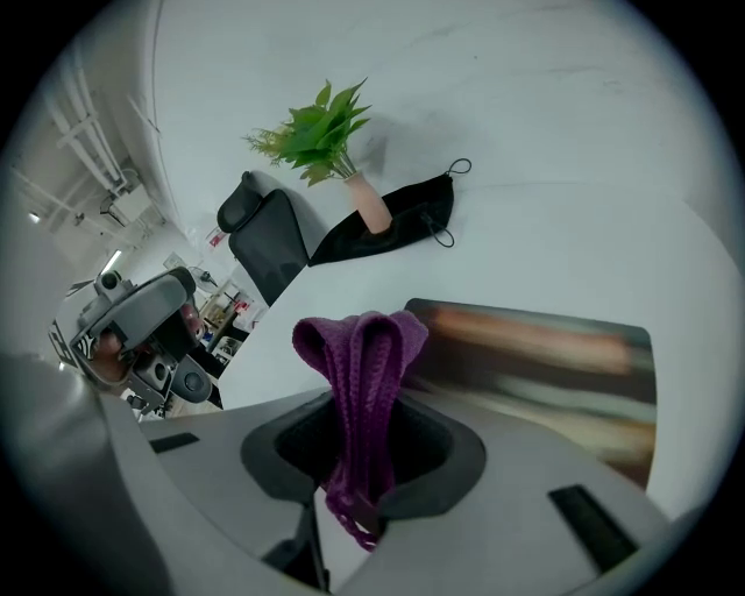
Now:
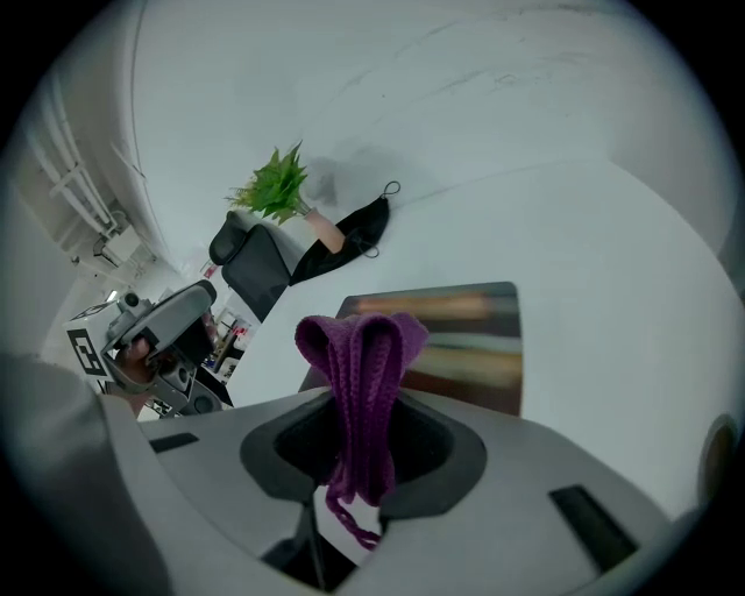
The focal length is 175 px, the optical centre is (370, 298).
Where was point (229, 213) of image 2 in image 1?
[245, 174]
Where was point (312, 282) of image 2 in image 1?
[343, 266]
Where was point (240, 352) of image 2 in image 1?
[242, 332]
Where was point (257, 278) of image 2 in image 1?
[268, 253]
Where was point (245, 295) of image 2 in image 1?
[251, 269]
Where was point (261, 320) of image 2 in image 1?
[268, 303]
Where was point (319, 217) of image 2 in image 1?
[364, 183]
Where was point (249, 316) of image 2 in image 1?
[254, 293]
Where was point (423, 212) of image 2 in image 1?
[503, 203]
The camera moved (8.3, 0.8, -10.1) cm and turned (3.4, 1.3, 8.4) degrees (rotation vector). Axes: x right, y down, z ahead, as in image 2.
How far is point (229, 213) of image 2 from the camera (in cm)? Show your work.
Same point in image 1: (245, 174)
Lens distortion: too large to triangulate
Depth ≈ 65.5 cm
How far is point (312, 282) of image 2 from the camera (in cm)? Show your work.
Same point in image 1: (343, 266)
Lens distortion: small
Corrected for the turn = (343, 266) rotated by (-3.4, -1.3, -8.4) degrees = (336, 281)
Parallax in x = 336 − 312 = 24 px
Pixels from centre = 336 − 370 = -34 px
Depth = (focal length × move right − pixels from centre × move ahead) / parallax = (175 × 8.3 − (-34) × (-10.1)) / 24 = (1452.5 − 343.4) / 24 = 1109.1 / 24 = 46.2 cm
